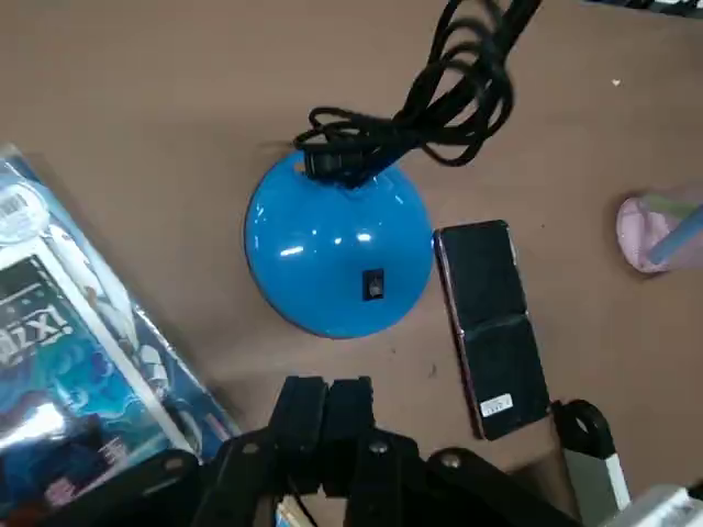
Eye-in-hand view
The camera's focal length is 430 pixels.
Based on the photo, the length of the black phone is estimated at 166 mm.
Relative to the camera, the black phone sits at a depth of 342 mm.
